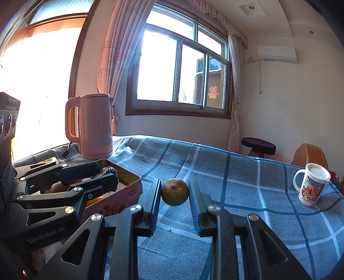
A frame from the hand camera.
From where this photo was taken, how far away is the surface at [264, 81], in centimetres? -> 179.0
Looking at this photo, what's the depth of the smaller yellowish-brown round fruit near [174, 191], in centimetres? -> 10.9
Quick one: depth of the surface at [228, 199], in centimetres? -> 26.7
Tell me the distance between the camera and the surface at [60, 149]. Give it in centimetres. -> 38.7
